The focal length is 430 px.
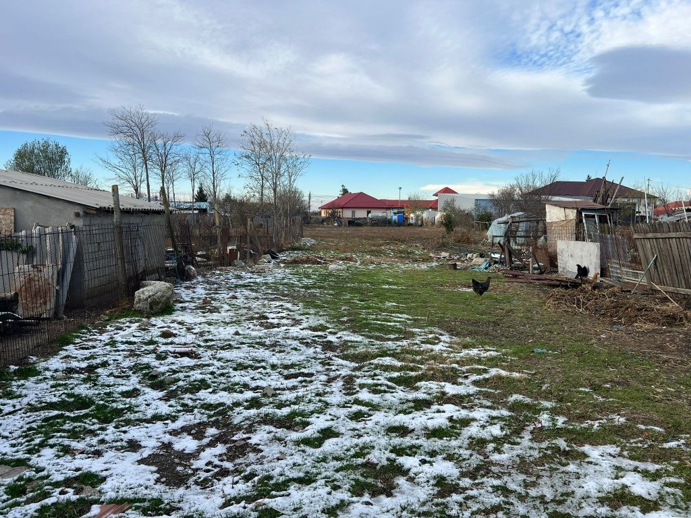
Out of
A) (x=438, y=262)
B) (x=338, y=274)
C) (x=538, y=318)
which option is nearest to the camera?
(x=538, y=318)

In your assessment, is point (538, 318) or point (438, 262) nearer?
point (538, 318)

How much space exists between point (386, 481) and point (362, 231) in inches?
1724

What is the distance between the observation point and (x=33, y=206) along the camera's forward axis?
30.7ft

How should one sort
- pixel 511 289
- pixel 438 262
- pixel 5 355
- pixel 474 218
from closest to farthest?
pixel 5 355, pixel 511 289, pixel 438 262, pixel 474 218

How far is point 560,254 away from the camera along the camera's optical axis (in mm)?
14664

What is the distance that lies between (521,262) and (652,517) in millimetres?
14605

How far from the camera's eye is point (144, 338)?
6.99 m

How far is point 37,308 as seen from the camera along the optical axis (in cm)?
775

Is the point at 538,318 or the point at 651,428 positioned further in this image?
the point at 538,318

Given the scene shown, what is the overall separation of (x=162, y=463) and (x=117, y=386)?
1.92m

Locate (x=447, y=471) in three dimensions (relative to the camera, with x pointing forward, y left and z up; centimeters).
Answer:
(354, -84, -175)

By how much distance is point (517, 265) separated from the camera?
660 inches

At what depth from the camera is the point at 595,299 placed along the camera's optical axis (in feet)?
32.3

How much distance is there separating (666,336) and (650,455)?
15.3ft

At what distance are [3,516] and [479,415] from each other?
4036 millimetres

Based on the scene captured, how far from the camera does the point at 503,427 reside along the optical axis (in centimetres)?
424

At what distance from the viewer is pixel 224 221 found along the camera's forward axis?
18781 millimetres

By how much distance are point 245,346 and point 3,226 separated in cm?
676

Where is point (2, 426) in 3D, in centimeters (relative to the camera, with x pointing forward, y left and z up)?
(409, 326, -160)

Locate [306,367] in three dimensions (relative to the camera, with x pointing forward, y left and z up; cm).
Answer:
(594, 54, -150)

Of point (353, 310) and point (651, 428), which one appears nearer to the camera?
point (651, 428)

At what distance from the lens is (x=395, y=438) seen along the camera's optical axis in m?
4.07
